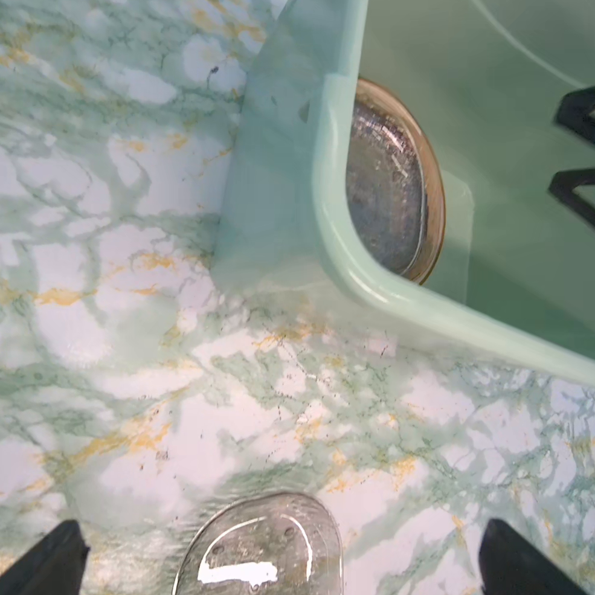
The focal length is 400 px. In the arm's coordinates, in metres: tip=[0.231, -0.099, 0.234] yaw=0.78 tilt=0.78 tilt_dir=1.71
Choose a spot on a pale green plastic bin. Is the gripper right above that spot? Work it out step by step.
Pale green plastic bin: pixel (478, 45)
Where the gripper would land: (114, 425)
Offset right in the picture ≈ 0.238 m
Offset up in the picture ≈ 0.274 m
Picture right, in the arm's axes = (cos(yaw), sin(yaw)) = (cos(0.78), sin(0.78)) = (0.711, 0.703)
Picture up, in the arm's axes = (-sin(yaw), cos(yaw)) = (-0.703, 0.711)
Move = offset right * picture right + offset up * picture up = 0.238 * (0.711, 0.703) + 0.274 * (-0.703, 0.711) = (-0.023, 0.362) m
New position = tip + move = (0.231, -0.099) + (-0.023, 0.362) = (0.208, 0.263) m
Length of the move = sqrt((-0.023)^2 + 0.362^2) = 0.363 m
Lined up (within 0.02 m)? 0.363 >= 0.02, so no
